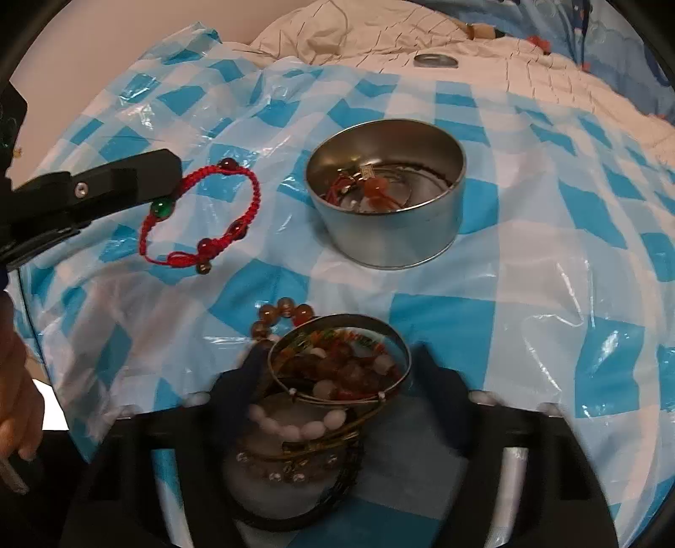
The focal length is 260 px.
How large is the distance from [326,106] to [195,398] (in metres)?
0.280

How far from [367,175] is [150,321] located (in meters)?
0.196

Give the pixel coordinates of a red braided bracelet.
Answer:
[203, 215]

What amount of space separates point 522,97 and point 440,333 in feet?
1.392

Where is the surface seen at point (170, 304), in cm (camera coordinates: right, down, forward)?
(-12.1, 1.6, 15.8)

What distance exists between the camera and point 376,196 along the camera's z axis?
173 mm

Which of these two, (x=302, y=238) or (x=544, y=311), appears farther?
(x=302, y=238)

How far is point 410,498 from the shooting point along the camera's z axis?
7.8 centimetres

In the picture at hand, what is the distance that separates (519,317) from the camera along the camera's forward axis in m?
0.107

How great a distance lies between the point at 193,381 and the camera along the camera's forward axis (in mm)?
121

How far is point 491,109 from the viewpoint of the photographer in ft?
0.775

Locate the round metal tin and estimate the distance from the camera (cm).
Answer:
(388, 198), 16.9 cm

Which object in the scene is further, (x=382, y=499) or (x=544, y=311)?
(x=544, y=311)

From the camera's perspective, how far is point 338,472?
9.3 cm

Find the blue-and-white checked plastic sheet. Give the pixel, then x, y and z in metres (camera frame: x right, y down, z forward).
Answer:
(527, 270), at (0.102, -0.006, 0.112)

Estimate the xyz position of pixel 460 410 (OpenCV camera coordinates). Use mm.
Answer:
(38, 41, 69)

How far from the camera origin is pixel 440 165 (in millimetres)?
161

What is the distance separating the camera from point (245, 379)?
87mm

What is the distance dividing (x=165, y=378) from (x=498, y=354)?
18.0 centimetres

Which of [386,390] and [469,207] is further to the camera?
[469,207]
